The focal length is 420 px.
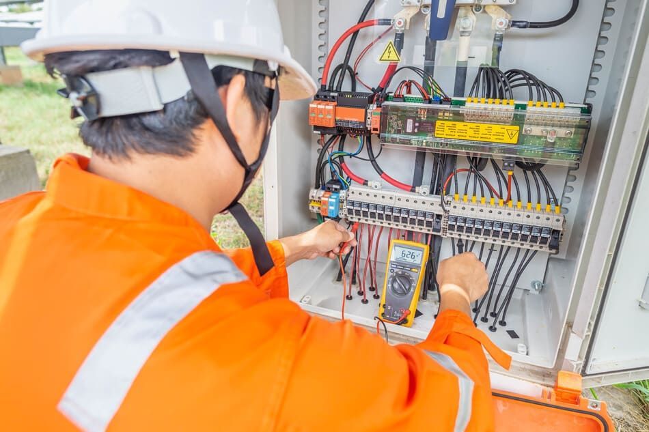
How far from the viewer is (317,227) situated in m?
1.34

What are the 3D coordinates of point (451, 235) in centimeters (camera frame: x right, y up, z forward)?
(42, -6, 138)

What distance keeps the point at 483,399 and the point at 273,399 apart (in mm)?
361

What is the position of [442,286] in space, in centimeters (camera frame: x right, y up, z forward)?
(28, -17, 101)

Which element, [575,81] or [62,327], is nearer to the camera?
[62,327]

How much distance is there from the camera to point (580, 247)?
108cm

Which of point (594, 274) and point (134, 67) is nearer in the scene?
point (134, 67)

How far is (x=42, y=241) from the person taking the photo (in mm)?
551

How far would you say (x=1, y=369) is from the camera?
520 mm

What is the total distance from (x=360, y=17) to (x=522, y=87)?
585 mm

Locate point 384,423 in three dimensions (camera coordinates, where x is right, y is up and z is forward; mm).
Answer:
(78, -270, 544)

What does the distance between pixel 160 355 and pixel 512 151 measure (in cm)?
110

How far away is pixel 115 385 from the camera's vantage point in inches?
18.8

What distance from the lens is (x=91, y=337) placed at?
490 millimetres

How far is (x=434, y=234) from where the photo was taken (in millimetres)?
1432

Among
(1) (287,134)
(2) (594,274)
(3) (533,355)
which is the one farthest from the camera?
(1) (287,134)

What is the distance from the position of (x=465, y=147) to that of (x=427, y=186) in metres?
0.22

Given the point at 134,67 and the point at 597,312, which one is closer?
the point at 134,67

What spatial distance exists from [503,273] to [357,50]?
97 cm

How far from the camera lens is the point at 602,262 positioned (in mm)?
996

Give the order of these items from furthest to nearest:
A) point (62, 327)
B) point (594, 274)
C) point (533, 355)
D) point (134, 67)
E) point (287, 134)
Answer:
point (287, 134) → point (533, 355) → point (594, 274) → point (134, 67) → point (62, 327)

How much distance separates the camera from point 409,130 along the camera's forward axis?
1.31 meters

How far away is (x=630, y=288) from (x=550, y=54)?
2.36 feet
